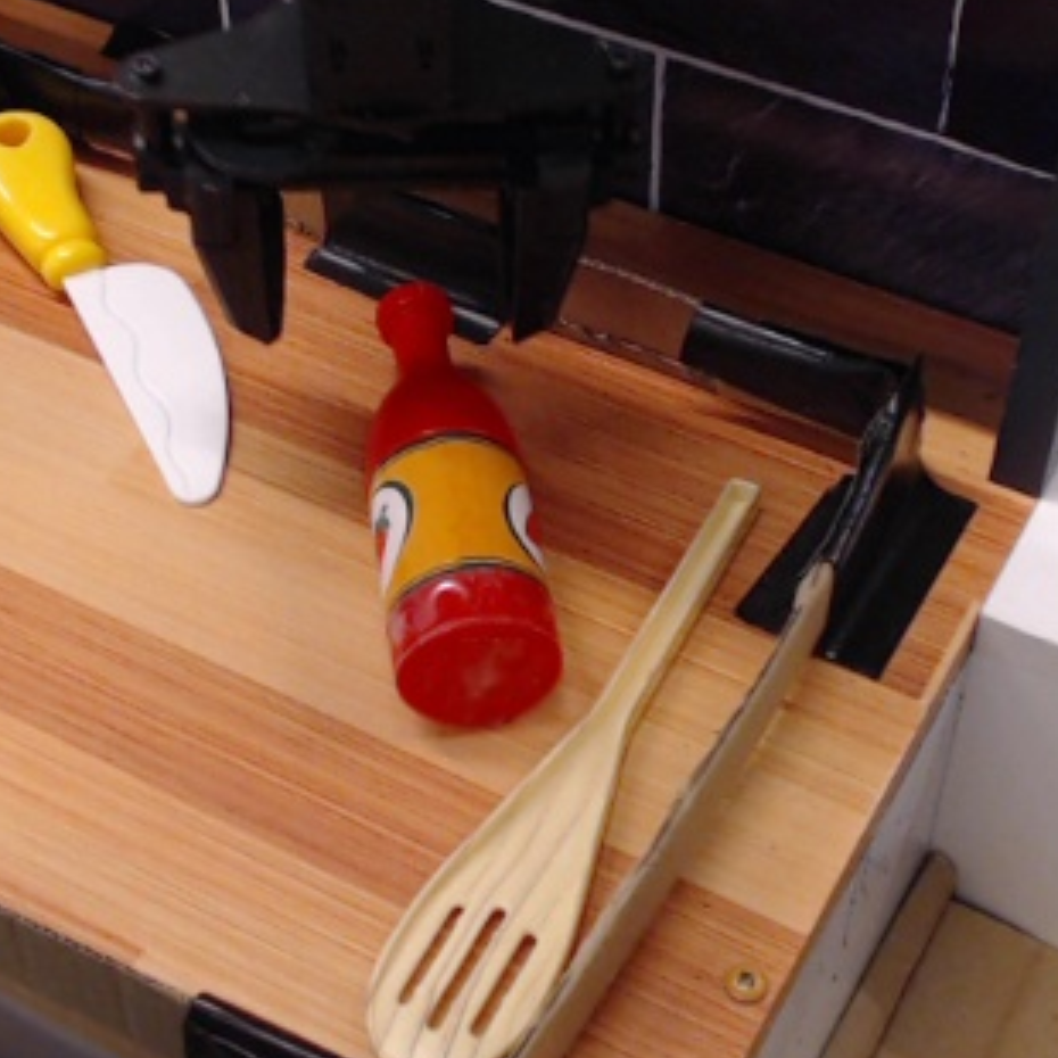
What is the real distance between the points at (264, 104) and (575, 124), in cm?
6.1
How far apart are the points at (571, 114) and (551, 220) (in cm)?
2.1
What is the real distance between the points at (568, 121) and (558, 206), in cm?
1.7
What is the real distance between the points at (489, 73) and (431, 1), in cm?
3.0
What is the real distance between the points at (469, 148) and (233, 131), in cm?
4.7
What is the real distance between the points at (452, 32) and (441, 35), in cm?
0.2
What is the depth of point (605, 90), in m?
0.40
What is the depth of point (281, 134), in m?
0.41
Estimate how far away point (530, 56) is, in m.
0.40
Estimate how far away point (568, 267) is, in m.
0.43
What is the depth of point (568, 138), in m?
0.41
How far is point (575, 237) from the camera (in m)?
0.42
